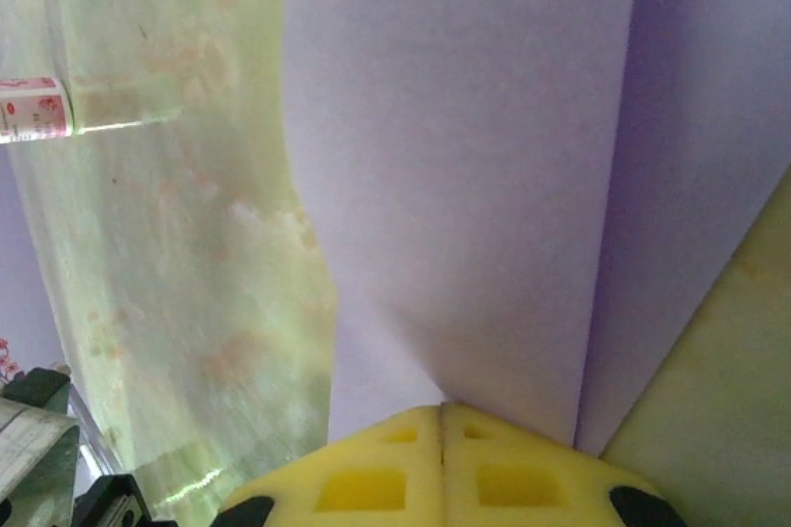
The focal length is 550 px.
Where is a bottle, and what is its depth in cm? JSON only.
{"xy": [20, 110], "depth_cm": 25.0}
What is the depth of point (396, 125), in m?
0.082
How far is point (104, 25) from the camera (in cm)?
19.3
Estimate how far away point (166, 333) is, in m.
0.228
